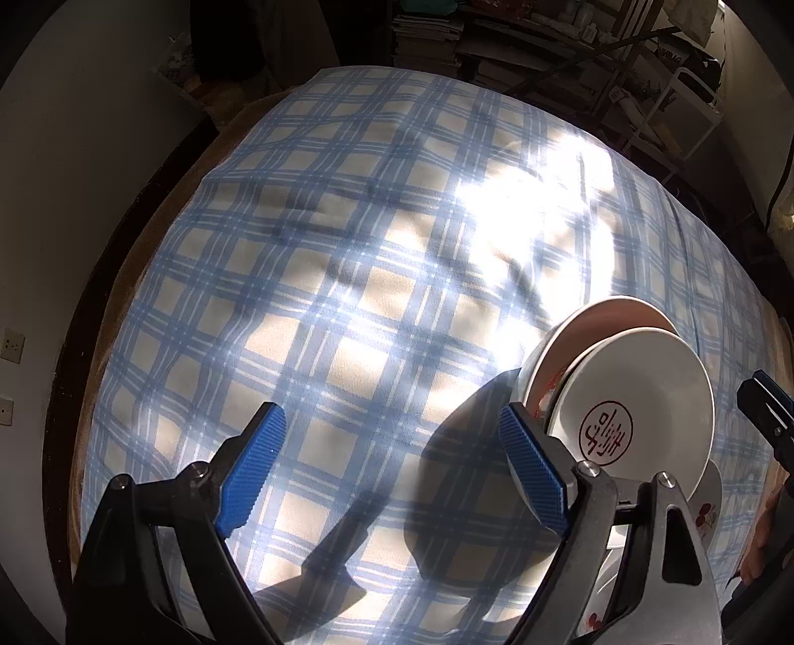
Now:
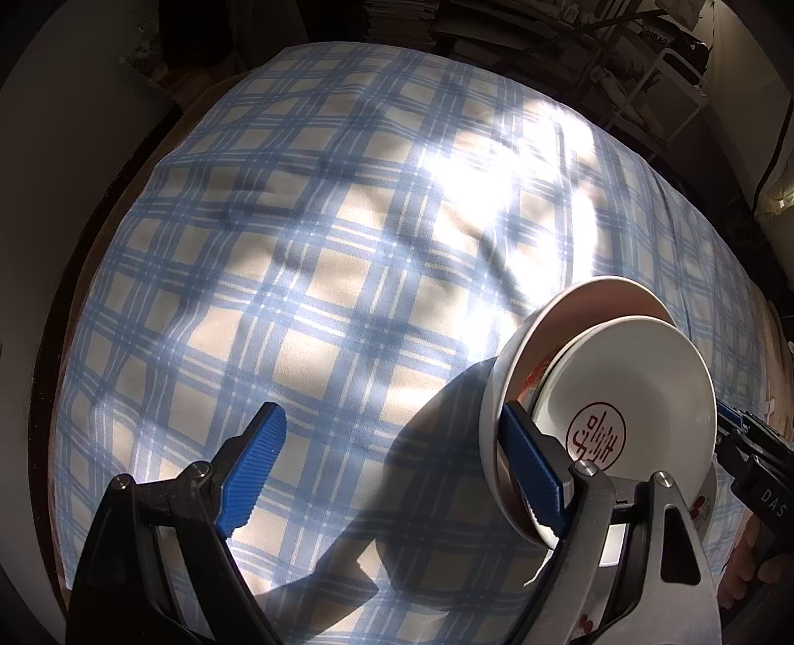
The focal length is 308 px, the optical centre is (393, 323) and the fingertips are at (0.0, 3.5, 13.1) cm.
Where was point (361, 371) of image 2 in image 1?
[406, 375]
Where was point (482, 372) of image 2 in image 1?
[510, 379]
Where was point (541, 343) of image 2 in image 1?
[559, 353]
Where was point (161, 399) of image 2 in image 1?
[214, 396]
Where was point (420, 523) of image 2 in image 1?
[450, 514]
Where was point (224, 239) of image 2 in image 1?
[278, 253]
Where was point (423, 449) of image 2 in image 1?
[457, 445]
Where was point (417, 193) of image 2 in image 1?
[455, 220]
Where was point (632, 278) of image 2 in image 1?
[644, 297]
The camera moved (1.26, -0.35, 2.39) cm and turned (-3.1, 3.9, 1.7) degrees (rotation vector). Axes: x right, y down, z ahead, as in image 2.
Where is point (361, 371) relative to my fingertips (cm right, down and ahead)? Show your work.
In image 1: (406, 375)
Lens distortion: small
With the camera's turn undone = (406, 375) rotated by (3.1, -3.9, -1.7) degrees = (386, 358)
Shift in x = 386 − 361 = 25 px
Pixels from centre = 386 − 393 = -7 px
Depth = (focal length × move right − pixels from centre × move ahead) ÷ shift = (308 × 1.26 − (-7) × 2.39) ÷ 25 = (388.08 − (-16.73)) ÷ 25 = 404.81 ÷ 25 = 16.2 cm
Right of the camera = (x − centre x) × depth ÷ focal length = (361 − 393) × 16.2 ÷ 308 = -1.7 cm
Down from the camera = (y − centre y) × depth ÷ focal length = (371 − 323) × 16.2 ÷ 308 = 2.5 cm
From the fingertips = (right, down, depth) − fingertips = (-1.7, 2.5, 16.2) − (0.0, 3.5, 13.1) = (-1.7, -1.0, 3.1) cm
Would closing now pinch that exact spot? no
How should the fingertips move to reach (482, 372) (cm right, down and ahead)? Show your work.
In image 1: (510, 379)
Lens distortion: too large to triangulate
Depth ≈ 16.0 cm
Right of the camera ≈ 4.8 cm
Down from the camera ≈ 2.7 cm
From the fingertips = (right, down, depth) − fingertips = (4.8, 2.7, 16.0) − (0.0, 3.5, 13.1) = (4.8, -0.8, 2.9) cm
Would closing now pinch that exact spot? no
